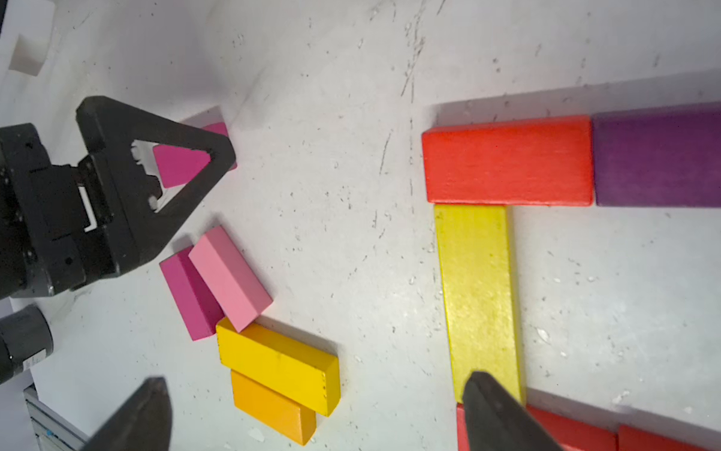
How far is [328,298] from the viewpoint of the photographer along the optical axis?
9.60 inches

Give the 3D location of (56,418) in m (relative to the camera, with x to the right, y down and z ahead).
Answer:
(-0.439, 0.257, 0.570)

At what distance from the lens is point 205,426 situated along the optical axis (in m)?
0.36

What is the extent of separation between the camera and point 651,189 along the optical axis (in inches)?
5.63

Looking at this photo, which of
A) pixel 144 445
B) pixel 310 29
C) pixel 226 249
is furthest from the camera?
pixel 226 249

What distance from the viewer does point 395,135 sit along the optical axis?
0.19 meters

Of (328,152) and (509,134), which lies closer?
(509,134)

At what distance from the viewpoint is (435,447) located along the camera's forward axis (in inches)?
9.49

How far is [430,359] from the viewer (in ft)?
0.73

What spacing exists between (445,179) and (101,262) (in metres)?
0.15

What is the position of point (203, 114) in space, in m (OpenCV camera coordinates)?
(-0.102, -0.067, 0.245)

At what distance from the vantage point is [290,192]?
0.23 meters

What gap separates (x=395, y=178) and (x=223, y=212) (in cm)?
12.9

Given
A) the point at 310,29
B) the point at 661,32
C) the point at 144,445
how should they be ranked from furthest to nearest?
the point at 310,29, the point at 661,32, the point at 144,445

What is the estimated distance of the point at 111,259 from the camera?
0.16 metres

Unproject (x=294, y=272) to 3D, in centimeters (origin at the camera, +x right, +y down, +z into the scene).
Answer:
(-4.2, 2.6, 25.1)

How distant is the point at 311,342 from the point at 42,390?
1.803 ft

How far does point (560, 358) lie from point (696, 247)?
6.6cm

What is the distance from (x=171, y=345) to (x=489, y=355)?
10.81 inches

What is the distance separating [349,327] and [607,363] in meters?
0.12

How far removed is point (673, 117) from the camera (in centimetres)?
13.4

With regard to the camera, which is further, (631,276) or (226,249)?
(226,249)

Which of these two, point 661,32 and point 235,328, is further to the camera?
point 235,328
